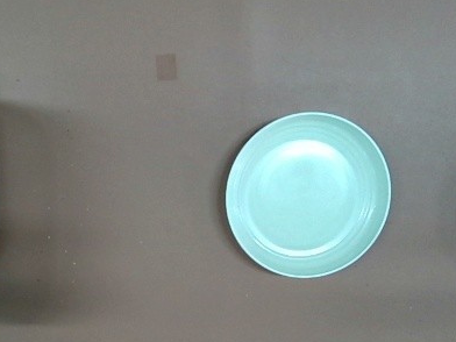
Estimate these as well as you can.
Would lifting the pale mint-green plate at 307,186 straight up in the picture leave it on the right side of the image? Yes
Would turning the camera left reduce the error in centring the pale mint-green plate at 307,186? No
